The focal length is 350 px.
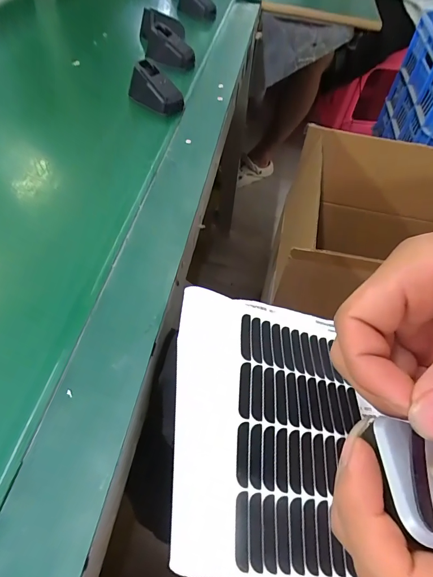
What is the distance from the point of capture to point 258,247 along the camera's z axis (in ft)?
4.35

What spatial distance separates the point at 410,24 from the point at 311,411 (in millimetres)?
1894

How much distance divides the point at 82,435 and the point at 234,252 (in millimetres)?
1106

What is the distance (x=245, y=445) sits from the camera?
0.726ft

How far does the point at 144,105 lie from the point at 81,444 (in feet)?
1.33

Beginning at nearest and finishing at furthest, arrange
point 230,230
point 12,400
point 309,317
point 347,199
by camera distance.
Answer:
1. point 309,317
2. point 12,400
3. point 347,199
4. point 230,230

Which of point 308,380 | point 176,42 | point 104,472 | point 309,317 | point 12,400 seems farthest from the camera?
point 12,400

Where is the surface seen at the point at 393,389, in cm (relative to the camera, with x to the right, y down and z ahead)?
(6.5, 3.7, 12.9)

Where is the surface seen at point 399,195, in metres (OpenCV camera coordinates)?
(0.419, -0.213, 0.804)

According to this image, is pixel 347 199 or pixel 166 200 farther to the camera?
pixel 347 199

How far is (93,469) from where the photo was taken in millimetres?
204

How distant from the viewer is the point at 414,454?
120mm

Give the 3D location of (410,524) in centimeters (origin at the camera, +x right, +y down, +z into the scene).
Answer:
(6.0, 7.3, 10.9)

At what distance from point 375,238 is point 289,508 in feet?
2.72

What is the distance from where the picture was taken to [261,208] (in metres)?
1.38

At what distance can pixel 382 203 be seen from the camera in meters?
0.83

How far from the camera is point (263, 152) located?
1.48m

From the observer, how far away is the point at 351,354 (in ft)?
0.45

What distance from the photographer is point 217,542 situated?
192 mm

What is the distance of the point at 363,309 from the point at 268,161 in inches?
58.98

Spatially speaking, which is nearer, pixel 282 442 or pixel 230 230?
pixel 282 442

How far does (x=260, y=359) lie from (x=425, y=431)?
139 millimetres

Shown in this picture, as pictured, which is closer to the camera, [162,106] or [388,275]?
[388,275]
